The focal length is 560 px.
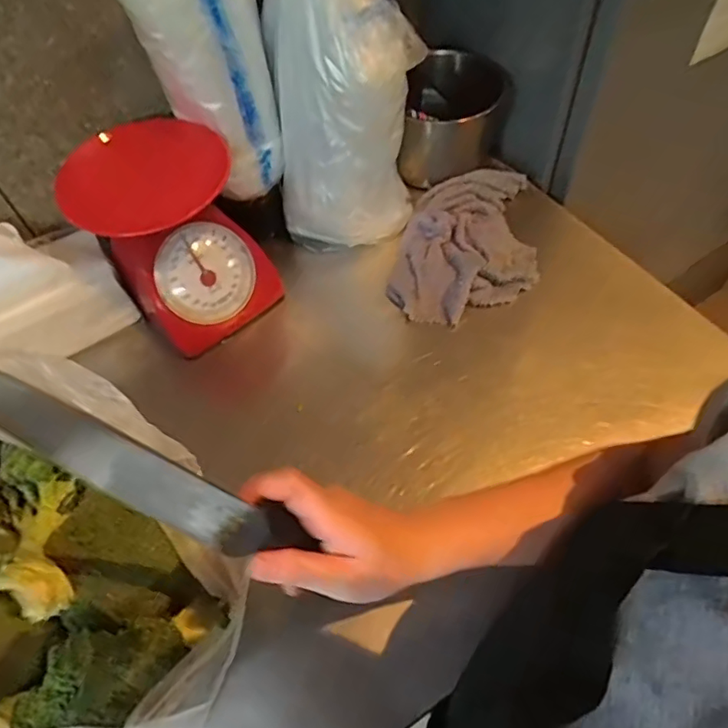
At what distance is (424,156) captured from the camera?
68.8 centimetres

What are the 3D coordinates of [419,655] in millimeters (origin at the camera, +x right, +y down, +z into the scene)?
(45, 234, 445)

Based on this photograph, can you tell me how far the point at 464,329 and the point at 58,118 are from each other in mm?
463

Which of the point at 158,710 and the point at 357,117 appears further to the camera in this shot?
the point at 357,117

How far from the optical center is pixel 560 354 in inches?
22.63

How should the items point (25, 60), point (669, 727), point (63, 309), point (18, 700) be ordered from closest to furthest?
point (669, 727) < point (18, 700) < point (25, 60) < point (63, 309)

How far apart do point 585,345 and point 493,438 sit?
0.140 metres

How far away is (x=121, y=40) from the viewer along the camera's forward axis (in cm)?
52.9

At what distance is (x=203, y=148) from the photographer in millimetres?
556

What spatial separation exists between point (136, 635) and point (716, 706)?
0.343 metres

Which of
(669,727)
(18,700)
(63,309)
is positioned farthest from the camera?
(63,309)

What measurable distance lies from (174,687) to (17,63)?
0.539 meters

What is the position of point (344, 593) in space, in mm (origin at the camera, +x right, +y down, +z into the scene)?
(-11, 127, 307)

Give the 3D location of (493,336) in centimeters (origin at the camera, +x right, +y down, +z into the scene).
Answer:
(13.9, -3.0, 59.6)

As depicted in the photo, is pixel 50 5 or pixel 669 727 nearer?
pixel 669 727

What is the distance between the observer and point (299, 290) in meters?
0.791

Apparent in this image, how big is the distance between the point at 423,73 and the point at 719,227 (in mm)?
820

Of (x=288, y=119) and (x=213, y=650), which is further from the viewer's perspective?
(x=288, y=119)

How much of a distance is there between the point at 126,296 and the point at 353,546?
0.421m

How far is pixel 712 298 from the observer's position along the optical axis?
72.96 inches

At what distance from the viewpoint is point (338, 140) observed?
55.6 cm

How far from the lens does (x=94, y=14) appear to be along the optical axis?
50.5 centimetres

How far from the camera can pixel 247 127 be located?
1.862ft
